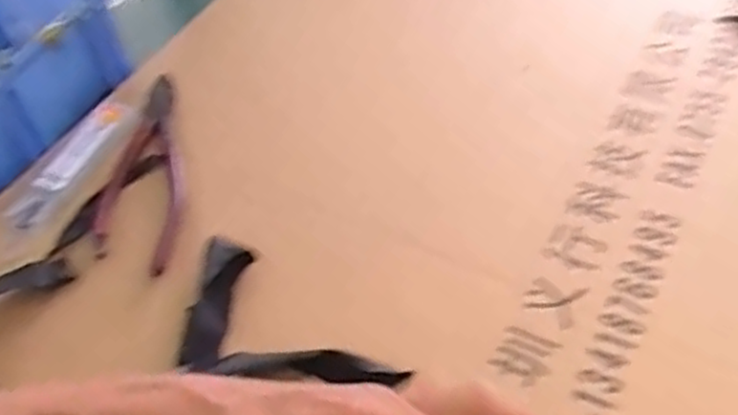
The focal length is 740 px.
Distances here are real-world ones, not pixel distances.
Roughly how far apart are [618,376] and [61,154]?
36.3 cm

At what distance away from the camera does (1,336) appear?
40.0cm

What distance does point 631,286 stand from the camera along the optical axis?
0.395 meters

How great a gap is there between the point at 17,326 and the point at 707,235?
386 mm

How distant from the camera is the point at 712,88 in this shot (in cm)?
49.2

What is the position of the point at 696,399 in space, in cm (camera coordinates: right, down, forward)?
(15.8, 9.2, 35.7)

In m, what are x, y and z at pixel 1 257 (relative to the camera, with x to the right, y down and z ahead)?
(-0.216, 0.029, 0.435)

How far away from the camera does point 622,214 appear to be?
0.426 m

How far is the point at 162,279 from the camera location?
41.8cm

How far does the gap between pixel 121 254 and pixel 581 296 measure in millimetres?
259

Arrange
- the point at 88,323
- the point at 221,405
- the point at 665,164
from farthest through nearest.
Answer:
the point at 665,164
the point at 88,323
the point at 221,405

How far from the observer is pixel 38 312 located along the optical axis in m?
0.411

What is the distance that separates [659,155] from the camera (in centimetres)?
45.4

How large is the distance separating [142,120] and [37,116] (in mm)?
66

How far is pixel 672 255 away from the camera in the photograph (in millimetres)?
408

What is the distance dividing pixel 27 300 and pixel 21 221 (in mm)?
58

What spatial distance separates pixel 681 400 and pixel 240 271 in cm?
23.4

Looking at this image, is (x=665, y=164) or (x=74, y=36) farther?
(x=74, y=36)

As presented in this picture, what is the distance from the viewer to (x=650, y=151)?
1.498 feet

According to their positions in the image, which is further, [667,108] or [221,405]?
[667,108]

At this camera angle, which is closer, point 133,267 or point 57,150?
point 133,267

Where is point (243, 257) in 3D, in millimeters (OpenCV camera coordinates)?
(-69, 28, 409)

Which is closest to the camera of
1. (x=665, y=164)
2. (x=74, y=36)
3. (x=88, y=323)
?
(x=88, y=323)
